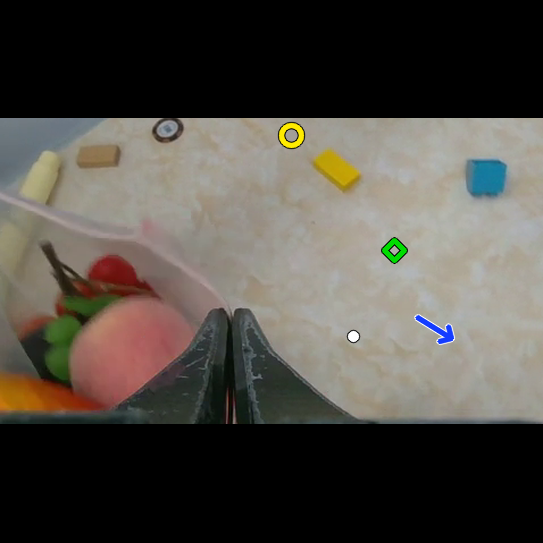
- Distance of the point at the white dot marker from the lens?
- 0.467 metres
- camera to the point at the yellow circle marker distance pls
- 0.577 metres
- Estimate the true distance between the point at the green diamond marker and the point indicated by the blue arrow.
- 0.101 metres
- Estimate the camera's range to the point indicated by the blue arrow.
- 0.457 metres
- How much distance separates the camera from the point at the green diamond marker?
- 0.500 metres
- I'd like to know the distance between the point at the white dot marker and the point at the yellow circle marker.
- 0.253 metres
